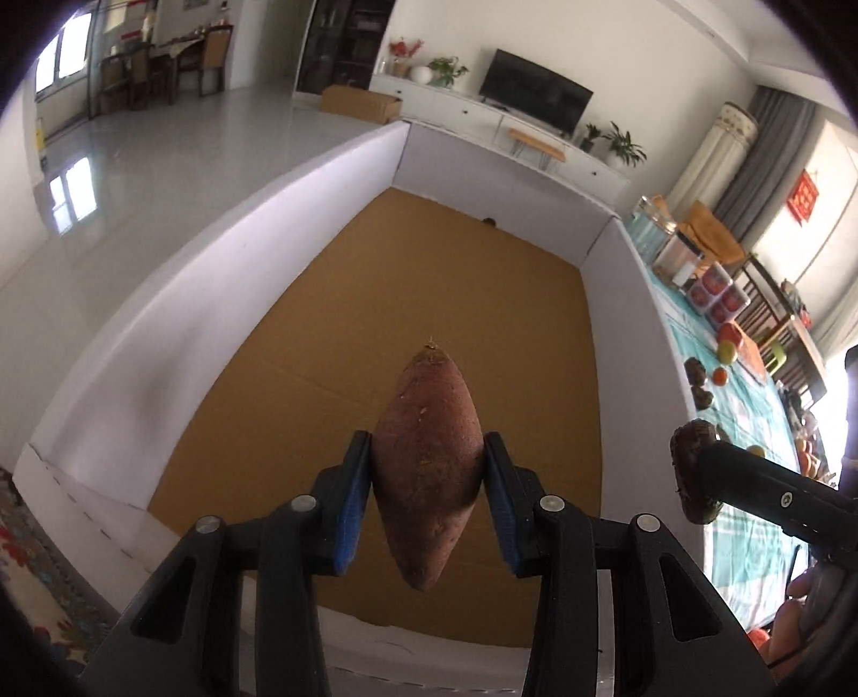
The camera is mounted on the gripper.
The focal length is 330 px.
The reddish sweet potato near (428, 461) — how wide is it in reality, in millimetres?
34 millimeters
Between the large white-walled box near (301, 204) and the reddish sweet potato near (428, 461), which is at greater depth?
the large white-walled box
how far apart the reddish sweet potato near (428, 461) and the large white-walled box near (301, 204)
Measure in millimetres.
190 millimeters
